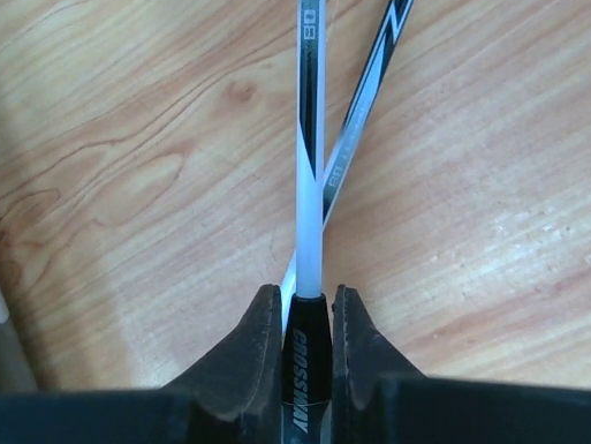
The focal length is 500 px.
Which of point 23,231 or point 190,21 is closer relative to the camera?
point 190,21

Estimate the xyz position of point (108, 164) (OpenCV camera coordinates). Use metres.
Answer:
(-0.068, -0.021, 0.182)

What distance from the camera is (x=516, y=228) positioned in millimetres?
166

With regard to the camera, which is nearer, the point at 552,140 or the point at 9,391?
the point at 552,140

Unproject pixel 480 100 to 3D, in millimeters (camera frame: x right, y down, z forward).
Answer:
(60, -39, 158)

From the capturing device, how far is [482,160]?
162 millimetres

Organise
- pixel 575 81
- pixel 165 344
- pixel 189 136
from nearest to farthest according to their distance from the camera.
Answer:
pixel 575 81
pixel 189 136
pixel 165 344

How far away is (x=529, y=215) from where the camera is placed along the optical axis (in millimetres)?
164

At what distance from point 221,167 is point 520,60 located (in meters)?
0.103

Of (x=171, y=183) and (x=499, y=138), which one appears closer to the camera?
(x=499, y=138)

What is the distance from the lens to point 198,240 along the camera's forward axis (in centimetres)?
18.4

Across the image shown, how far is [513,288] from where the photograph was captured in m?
0.171

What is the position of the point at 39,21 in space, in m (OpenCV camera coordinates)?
(-0.088, -0.069, 0.173)

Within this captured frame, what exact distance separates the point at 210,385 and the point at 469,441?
2.11 inches

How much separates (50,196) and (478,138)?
0.513 feet

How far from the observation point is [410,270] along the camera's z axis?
0.574 ft

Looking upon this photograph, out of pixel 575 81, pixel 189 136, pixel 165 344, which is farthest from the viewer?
pixel 165 344

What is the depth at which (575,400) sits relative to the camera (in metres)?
0.032

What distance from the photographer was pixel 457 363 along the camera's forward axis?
0.181 meters

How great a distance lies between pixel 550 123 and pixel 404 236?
0.059m

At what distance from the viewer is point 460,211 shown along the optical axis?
0.549 ft

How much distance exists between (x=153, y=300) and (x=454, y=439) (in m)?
0.176
